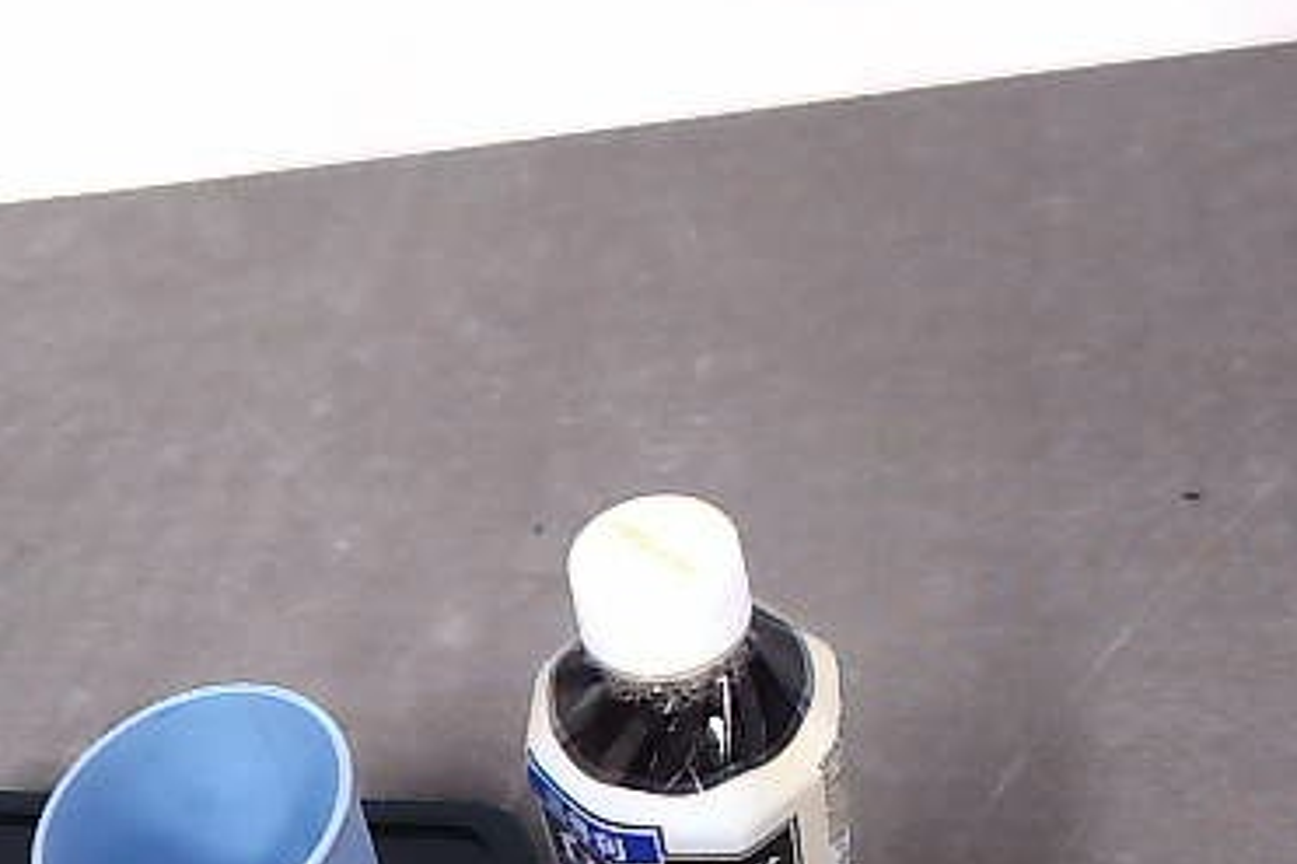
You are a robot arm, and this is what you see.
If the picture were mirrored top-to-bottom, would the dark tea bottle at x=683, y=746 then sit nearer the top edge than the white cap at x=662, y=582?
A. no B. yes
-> B. yes
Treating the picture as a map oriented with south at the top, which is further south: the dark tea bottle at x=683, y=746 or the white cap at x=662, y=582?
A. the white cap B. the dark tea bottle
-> A. the white cap
